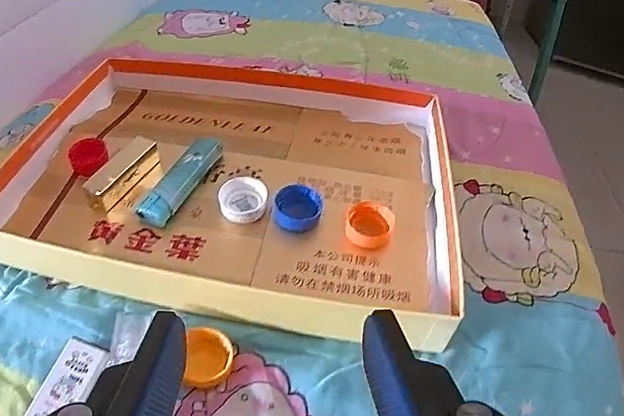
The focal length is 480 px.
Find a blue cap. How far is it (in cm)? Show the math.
Location: (296, 208)
Endpoints: (272, 206), (322, 210)
Apparent size = sqrt((322 - 272)^2 + (210 - 206)^2) = 50 px
Physical size ≈ 3.2 cm
Distance = focal length * physical size / apparent size = 480 * 3.2 / 50 = 30.7 cm
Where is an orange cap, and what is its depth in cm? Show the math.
Location: (371, 225)
Endpoints: (344, 222), (393, 229)
Apparent size = sqrt((393 - 344)^2 + (229 - 222)^2) = 49 px
Physical size ≈ 3.2 cm
Distance = focal length * physical size / apparent size = 480 * 3.2 / 49 = 31.3 cm
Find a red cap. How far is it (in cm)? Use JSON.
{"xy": [88, 153], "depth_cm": 33.5}
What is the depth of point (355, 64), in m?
0.50
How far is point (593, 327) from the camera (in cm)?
24.9
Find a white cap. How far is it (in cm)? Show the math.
Location: (242, 200)
Endpoints: (217, 200), (268, 200)
Apparent size = 268 - 217 = 51 px
Physical size ≈ 3.3 cm
Distance = focal length * physical size / apparent size = 480 * 3.3 / 51 = 31.1 cm
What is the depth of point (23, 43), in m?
0.41
